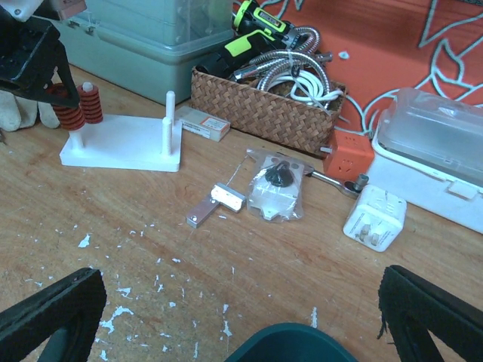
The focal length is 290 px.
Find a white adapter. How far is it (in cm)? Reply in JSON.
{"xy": [374, 222], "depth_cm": 35.4}
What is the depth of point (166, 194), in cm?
38.9
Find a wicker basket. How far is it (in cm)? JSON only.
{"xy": [284, 121], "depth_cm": 48.7}
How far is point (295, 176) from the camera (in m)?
0.398
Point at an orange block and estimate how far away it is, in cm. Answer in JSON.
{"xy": [351, 157], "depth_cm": 45.1}
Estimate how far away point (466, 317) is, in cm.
6.1
